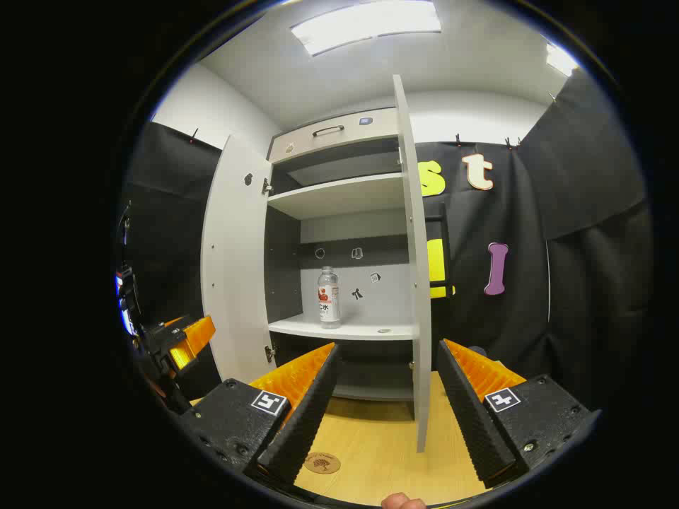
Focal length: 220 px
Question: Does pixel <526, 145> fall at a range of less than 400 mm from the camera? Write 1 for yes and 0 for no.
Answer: 0

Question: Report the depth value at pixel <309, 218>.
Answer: approximately 906 mm

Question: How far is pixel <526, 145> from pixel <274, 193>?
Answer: approximately 1420 mm

